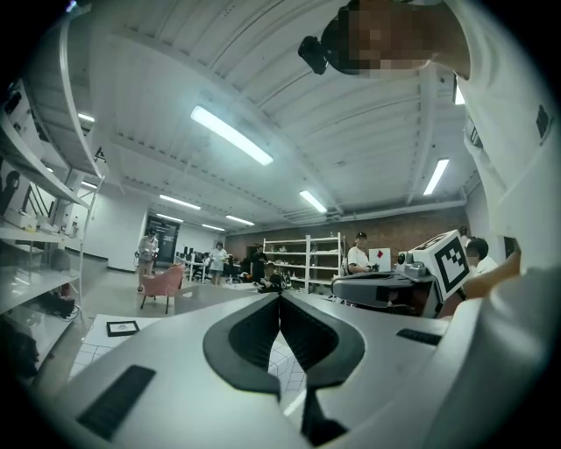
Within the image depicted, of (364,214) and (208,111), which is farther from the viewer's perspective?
(364,214)

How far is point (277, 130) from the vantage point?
161.2 cm

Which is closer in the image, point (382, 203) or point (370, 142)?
point (370, 142)

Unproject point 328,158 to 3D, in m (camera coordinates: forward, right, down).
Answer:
(2.153, 0.876, -1.216)

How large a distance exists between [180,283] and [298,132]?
3313mm

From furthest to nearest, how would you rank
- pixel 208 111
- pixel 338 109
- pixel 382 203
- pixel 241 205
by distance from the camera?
pixel 241 205
pixel 382 203
pixel 338 109
pixel 208 111

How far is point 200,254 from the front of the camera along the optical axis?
4.60m

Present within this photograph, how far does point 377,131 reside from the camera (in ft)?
4.65

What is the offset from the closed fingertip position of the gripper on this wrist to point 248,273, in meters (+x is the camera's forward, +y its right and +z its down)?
(4.263, -1.075, 1.581)

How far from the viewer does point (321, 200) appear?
3782mm

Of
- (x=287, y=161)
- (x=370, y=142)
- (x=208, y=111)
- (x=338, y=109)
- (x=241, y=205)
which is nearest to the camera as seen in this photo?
(x=208, y=111)

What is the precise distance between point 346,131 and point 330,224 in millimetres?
3274

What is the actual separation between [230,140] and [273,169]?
124.9 cm

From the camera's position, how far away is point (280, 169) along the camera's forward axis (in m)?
2.59

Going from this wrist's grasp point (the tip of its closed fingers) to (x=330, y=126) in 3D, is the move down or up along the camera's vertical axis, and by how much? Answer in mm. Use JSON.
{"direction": "up", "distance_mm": 1448}

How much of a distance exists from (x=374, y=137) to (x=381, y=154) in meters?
0.46

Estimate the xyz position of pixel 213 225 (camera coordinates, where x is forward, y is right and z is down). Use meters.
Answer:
(5.430, -2.872, -0.003)

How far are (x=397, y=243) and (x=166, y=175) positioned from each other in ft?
21.52

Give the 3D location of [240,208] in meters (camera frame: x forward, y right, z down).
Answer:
(4.734, -1.424, -0.647)

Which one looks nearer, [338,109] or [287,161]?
[338,109]

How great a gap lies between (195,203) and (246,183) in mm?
2644

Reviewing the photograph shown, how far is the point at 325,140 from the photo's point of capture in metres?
1.79

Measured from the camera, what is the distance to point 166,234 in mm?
4785

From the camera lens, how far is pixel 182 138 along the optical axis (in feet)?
5.67

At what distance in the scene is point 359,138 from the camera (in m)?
1.64

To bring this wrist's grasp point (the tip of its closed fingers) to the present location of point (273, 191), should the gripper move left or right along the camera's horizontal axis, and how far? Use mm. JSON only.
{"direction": "left", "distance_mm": 157}

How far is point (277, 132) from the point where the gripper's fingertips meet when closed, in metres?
2.01
